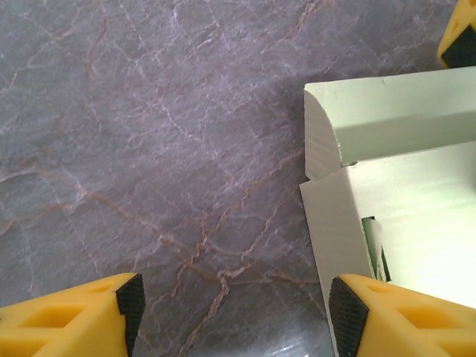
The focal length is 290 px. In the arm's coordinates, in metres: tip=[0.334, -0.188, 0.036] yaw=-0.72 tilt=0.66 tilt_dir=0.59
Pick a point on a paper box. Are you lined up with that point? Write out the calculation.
Paper box: pixel (389, 195)
Going straight down, the gripper lands at: (225, 275)
Gap right in the picture ≈ 0.047 m
Gap up in the picture ≈ 0.029 m
Picture right, in the arm's axes = (cos(yaw), sin(yaw)) = (cos(-0.72), sin(-0.72)) = (0.752, -0.659)
Picture up, in the arm's axes = (-sin(yaw), cos(yaw)) = (0.659, 0.752)
Move = gap right × picture right + gap up × picture up = 0.047 × (0.752, -0.659) + 0.029 × (0.659, 0.752) = (0.054, -0.009) m
New position = tip + move = (0.334, -0.188) + (0.054, -0.009) = (0.388, -0.197) m
Distance to move = √(0.054² + (-0.009)²) = 0.055 m
Lined up (within 0.02 m)? 0.055 ≥ 0.02, so no
